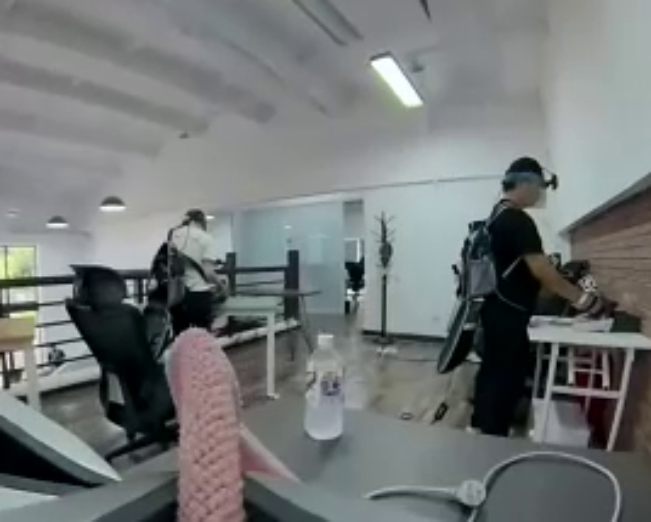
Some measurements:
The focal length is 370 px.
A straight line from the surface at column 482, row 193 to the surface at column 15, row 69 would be 19.9 feet long.
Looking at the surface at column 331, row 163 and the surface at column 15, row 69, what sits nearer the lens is the surface at column 15, row 69.
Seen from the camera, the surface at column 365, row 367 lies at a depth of 13.9 feet.
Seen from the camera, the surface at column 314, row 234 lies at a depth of 19.8 feet.
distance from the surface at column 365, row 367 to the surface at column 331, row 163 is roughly 10.6 feet
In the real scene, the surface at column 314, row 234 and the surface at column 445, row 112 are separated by 8.8 feet, point to point.
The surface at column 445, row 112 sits 17.3 feet from the camera.
